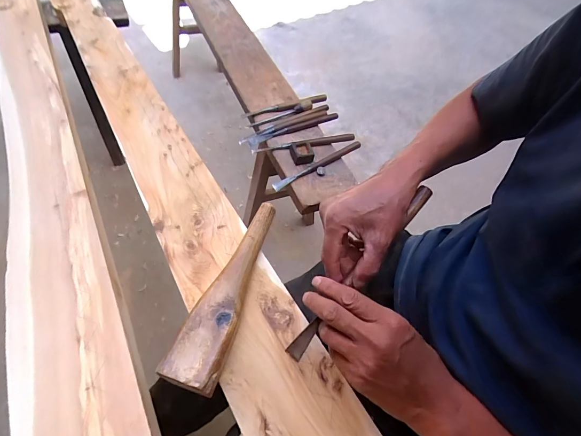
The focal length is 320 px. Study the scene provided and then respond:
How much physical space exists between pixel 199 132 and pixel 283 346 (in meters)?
1.197

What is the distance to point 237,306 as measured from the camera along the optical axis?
15.68 inches

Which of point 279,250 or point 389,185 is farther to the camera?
point 279,250

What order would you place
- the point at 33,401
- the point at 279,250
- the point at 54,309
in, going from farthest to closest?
1. the point at 279,250
2. the point at 54,309
3. the point at 33,401

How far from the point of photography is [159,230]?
1.604 feet

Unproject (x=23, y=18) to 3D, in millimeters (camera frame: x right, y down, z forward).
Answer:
(-666, -496, 767)

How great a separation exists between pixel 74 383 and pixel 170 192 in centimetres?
29.7

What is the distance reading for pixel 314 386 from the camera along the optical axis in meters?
0.393

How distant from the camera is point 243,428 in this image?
361 millimetres

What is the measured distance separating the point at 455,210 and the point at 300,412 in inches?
52.99

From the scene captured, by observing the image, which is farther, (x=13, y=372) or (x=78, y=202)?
(x=78, y=202)

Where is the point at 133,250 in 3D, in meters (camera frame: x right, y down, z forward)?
(-0.579, 0.121, 1.162)

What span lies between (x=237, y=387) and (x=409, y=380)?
19.7 cm

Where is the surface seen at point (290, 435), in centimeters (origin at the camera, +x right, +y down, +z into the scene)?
(0.0, 24.2, 36.2)

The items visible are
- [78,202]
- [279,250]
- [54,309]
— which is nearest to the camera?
[54,309]

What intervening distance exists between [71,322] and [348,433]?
0.365 metres

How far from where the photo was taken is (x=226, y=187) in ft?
4.306

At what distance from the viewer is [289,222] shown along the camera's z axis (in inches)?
48.55

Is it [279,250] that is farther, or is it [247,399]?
[279,250]

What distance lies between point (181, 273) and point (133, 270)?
793 mm

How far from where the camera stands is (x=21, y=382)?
35.1 cm

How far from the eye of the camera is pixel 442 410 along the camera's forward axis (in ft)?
0.989

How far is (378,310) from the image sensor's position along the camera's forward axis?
0.325 metres
